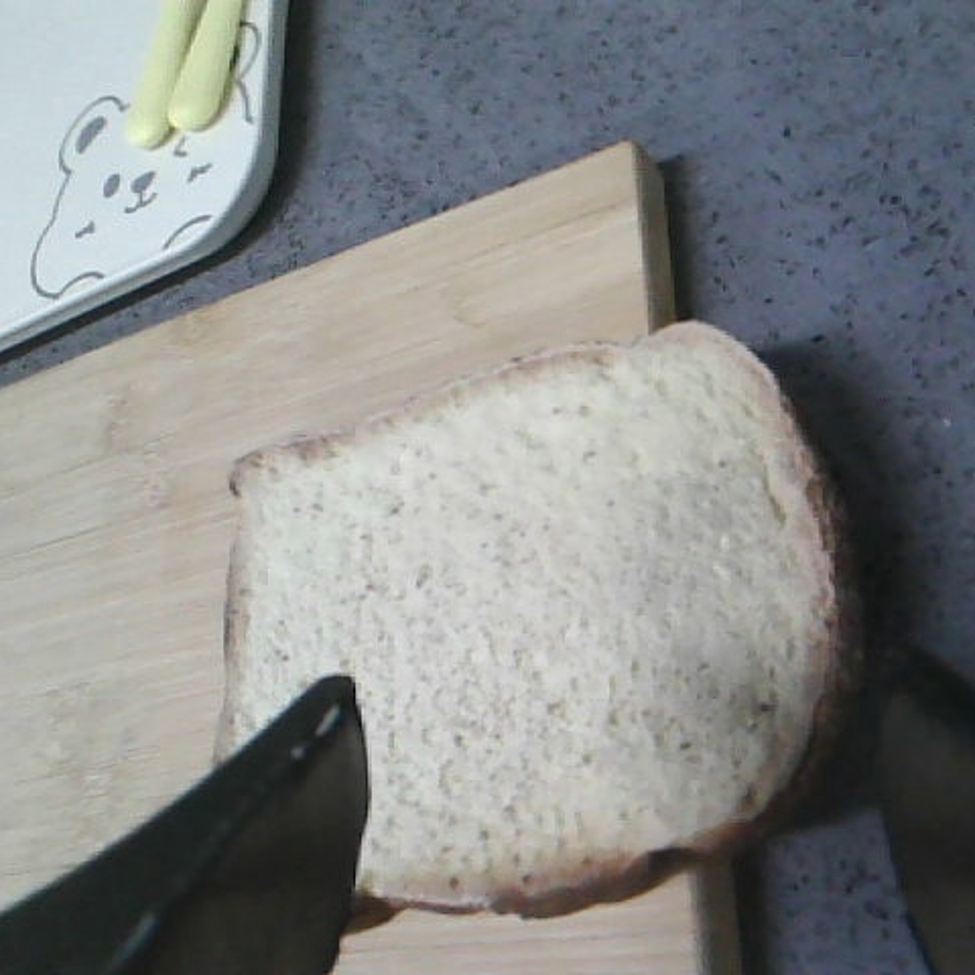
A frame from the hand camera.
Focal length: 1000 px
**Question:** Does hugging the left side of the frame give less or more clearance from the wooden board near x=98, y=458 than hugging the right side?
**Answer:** Less

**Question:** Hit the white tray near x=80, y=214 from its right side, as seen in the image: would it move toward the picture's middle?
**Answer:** No

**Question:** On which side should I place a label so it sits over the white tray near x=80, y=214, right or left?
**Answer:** Left

